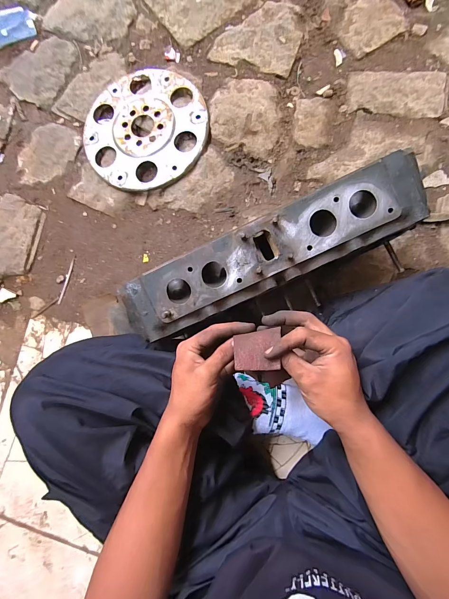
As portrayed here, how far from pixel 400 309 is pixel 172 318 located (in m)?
0.291

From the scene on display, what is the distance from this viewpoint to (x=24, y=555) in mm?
559

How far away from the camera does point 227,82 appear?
0.609 metres

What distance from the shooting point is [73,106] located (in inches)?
25.23

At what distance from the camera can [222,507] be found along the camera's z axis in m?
0.395

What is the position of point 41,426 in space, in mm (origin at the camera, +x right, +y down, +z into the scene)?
(-214, 149, 344)

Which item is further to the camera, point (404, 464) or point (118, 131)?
point (118, 131)

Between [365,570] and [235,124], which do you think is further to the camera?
[235,124]

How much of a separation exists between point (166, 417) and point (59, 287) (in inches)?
16.99

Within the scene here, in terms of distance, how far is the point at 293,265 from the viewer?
392 millimetres

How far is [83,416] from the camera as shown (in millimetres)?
349

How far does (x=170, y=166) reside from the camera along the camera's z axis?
0.592 metres

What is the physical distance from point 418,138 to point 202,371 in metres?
0.591

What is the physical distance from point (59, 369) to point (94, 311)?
9.07 inches

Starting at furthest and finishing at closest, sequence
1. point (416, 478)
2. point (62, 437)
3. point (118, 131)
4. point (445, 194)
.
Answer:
1. point (118, 131)
2. point (445, 194)
3. point (62, 437)
4. point (416, 478)

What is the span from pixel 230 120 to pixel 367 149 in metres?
0.273

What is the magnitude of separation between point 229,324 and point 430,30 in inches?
28.90

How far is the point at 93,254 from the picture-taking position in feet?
2.035

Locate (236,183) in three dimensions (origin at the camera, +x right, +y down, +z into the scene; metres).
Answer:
(0.023, -0.233, 0.590)

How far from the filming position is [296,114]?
0.593 m

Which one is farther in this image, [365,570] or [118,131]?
[118,131]

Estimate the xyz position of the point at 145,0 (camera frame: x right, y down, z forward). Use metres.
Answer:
(-0.174, -0.658, 0.648)

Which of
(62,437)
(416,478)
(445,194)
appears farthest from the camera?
(445,194)
